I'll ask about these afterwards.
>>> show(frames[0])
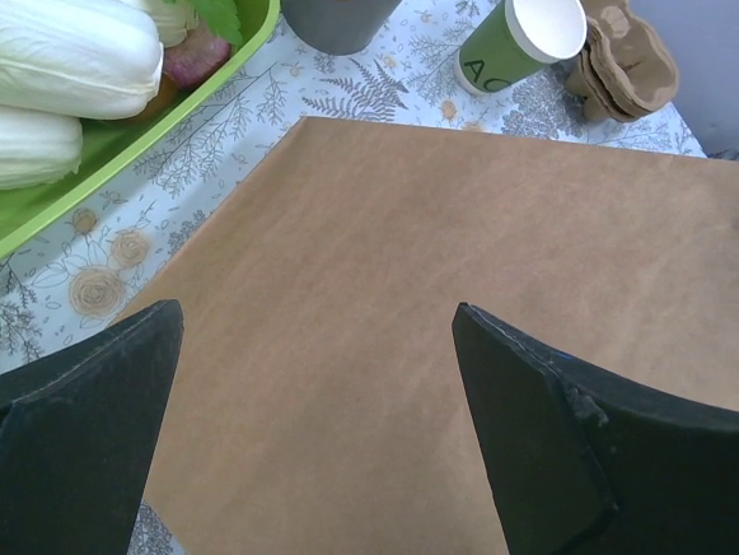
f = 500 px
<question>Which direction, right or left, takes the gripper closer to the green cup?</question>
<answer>right</answer>
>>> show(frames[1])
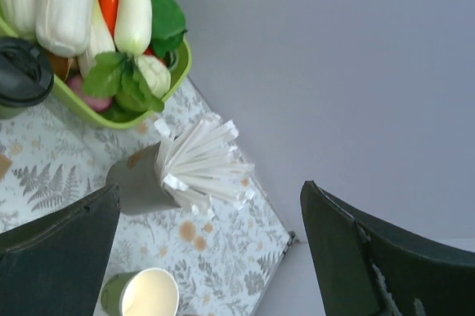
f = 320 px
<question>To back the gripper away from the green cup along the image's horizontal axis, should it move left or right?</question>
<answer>right</answer>
